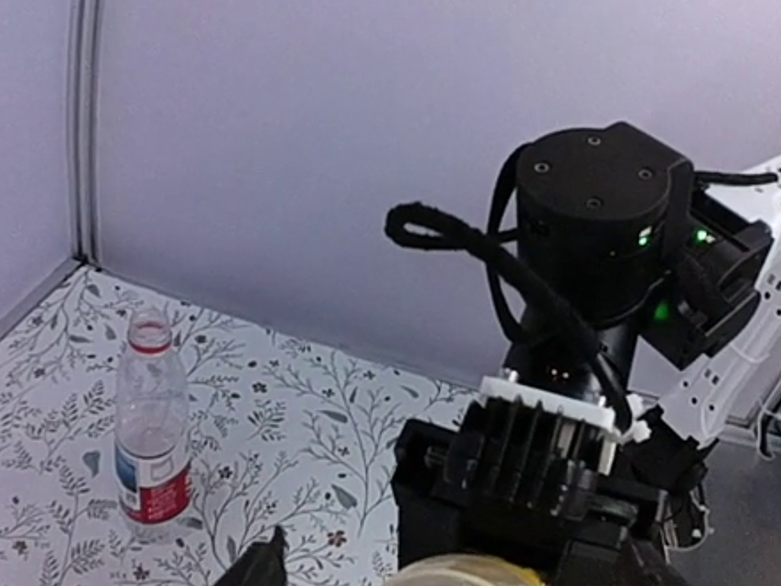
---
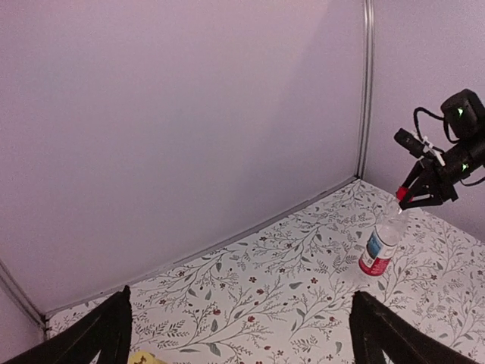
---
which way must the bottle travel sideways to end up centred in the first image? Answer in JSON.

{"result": "right"}

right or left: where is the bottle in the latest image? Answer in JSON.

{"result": "right"}

